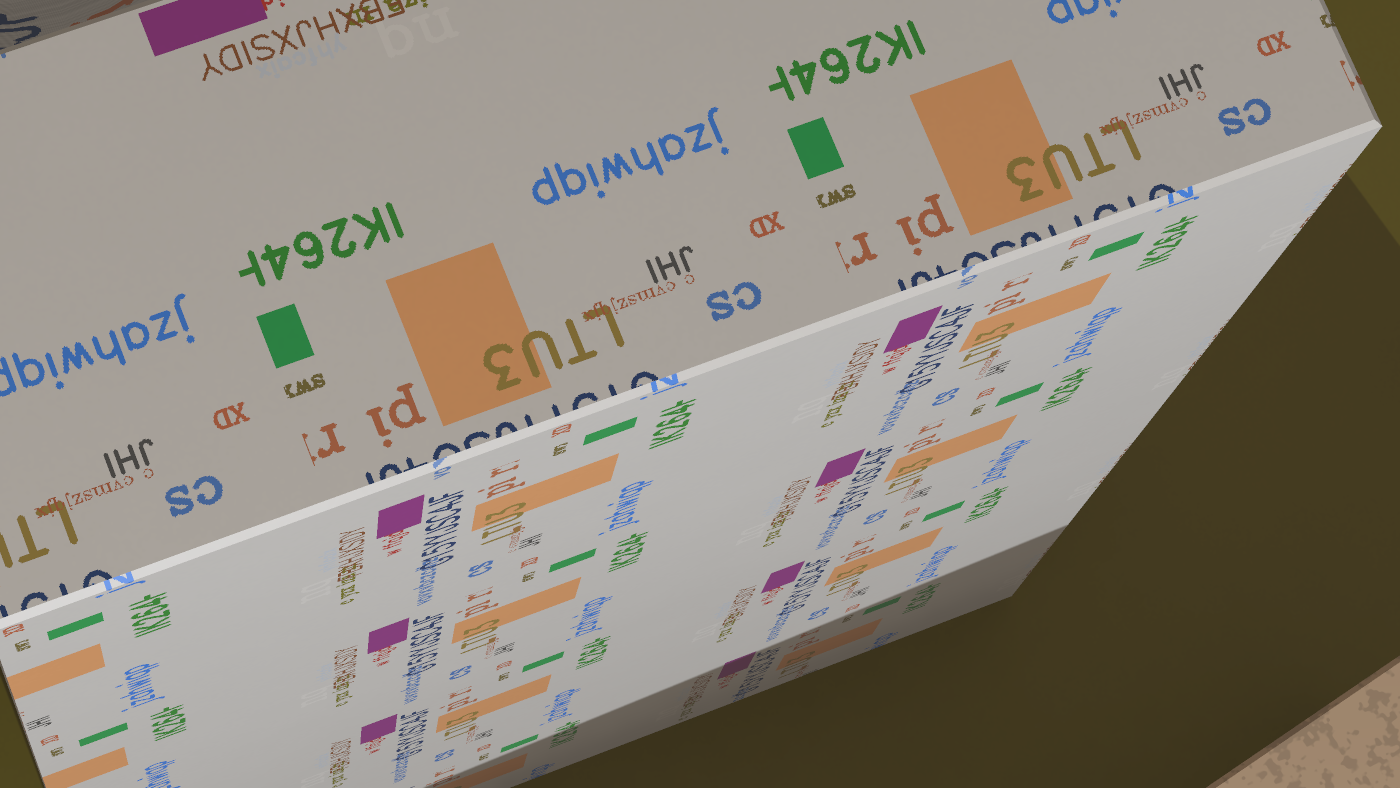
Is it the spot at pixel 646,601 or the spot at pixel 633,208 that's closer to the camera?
The spot at pixel 633,208
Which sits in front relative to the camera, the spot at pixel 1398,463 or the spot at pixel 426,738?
The spot at pixel 426,738
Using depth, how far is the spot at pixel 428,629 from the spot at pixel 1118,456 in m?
0.120 m
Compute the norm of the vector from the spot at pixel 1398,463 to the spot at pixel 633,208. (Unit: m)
0.271 m
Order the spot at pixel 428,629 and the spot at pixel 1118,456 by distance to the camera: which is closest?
The spot at pixel 428,629
